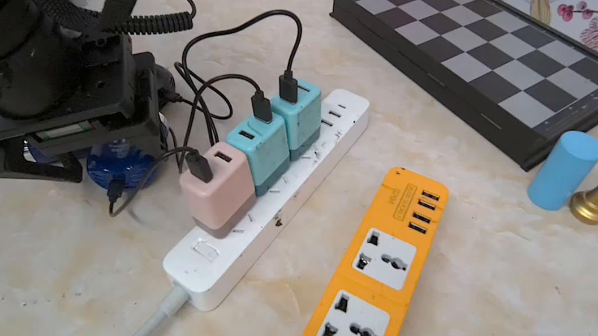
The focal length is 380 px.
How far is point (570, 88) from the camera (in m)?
0.36
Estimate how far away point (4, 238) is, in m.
0.28
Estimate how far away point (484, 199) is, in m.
0.33
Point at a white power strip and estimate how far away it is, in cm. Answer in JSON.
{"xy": [207, 262], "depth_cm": 25.1}
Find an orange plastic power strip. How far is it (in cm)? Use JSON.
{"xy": [351, 332], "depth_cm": 21.9}
